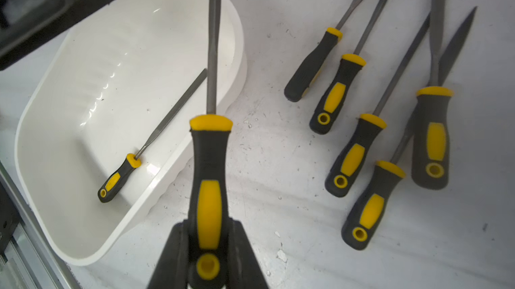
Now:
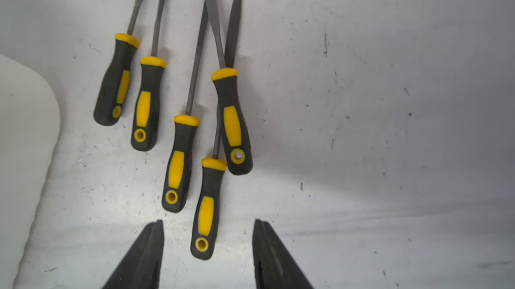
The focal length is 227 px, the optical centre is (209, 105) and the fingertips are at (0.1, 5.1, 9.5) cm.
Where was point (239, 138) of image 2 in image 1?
[441, 154]
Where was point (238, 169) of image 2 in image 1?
[429, 181]
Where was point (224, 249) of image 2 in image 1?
[372, 250]
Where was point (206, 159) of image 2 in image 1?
[383, 161]
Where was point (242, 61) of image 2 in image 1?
[451, 86]
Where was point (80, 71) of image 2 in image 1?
[270, 49]
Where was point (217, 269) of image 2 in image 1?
[357, 264]
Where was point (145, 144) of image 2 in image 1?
[326, 128]
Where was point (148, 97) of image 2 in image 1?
[343, 89]
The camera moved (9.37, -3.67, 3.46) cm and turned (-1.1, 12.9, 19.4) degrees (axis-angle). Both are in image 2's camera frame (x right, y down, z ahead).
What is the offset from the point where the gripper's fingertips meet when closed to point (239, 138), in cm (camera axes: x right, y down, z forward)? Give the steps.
Same point in image 1: (441, 154)
Lens distortion: small
With the camera's turn undone = (441, 154) rotated by (1.1, -12.9, -19.4) degrees = (357, 83)
Parallax in x = 357 - 239 = 118 px
Pixels from centre = 357 - 209 = 148 px
Depth = (focal length * move right - pixels from centre * move ahead) / parallax = (227 * 9.37 - 148 * 3.46) / 118 = (2126.99 - 512.08) / 118 = 1614.91 / 118 = 13.7 cm
Right of the camera = (x - centre x) * depth / focal length = (239 - 209) * 13.7 / 227 = 1.8 cm
Down from the camera = (y - centre y) * depth / focal length = (138 - 105) * 13.7 / 227 = 2.0 cm
Offset = (right, down, depth) - fingertips = (1.8, 2.0, 13.7) - (0.1, 5.1, 9.5) = (1.7, -3.1, 4.2) cm
Between the fingers? no
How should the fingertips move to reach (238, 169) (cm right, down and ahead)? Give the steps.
Same point in image 1: (429, 181)
Lens distortion: small
With the camera's turn undone = (429, 181) rotated by (1.1, -12.9, -19.4) degrees = (356, 108)
Parallax in x = 356 - 238 = 118 px
Pixels from centre = 356 - 209 = 147 px
Depth = (focal length * move right - pixels from centre * move ahead) / parallax = (227 * 9.37 - 147 * 3.46) / 118 = (2126.99 - 508.62) / 118 = 1618.37 / 118 = 13.7 cm
Right of the camera ~ 1.7 cm
Down from the camera ~ 3.6 cm
Offset = (right, down, depth) - fingertips = (1.7, 3.6, 13.7) - (0.1, 5.1, 9.5) = (1.6, -1.5, 4.2) cm
Between the fingers? no
